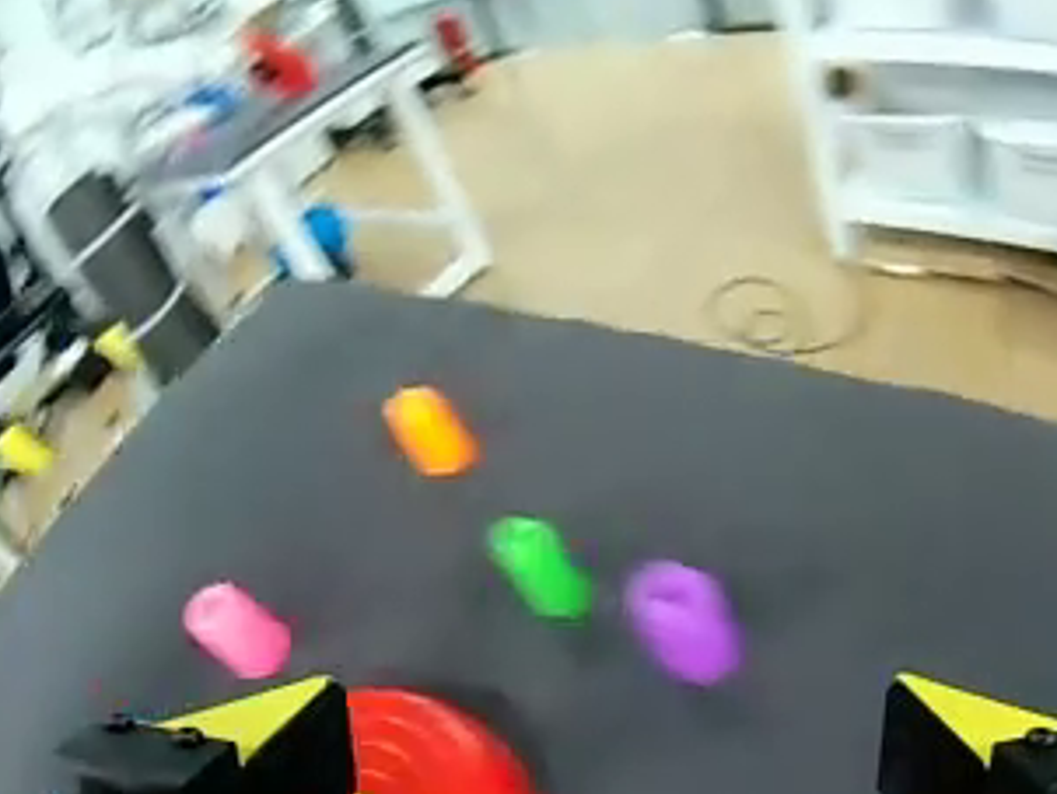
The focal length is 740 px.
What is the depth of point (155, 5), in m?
2.893
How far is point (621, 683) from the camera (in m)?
0.348
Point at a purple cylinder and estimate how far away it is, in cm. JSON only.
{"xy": [677, 617], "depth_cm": 31.3}
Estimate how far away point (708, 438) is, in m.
0.443
